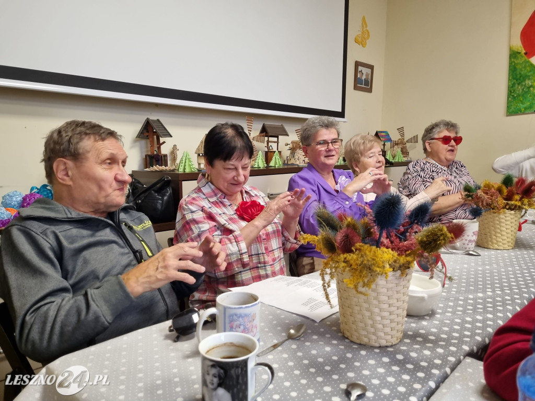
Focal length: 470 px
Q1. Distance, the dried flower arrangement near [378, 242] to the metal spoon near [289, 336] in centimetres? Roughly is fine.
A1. 27

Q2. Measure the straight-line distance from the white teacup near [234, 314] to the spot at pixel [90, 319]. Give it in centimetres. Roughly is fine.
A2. 33

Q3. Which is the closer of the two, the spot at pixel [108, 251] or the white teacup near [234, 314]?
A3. white teacup near [234, 314]

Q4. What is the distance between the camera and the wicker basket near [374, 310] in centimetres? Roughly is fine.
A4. 91

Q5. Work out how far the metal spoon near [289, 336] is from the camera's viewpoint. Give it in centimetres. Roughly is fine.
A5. 97

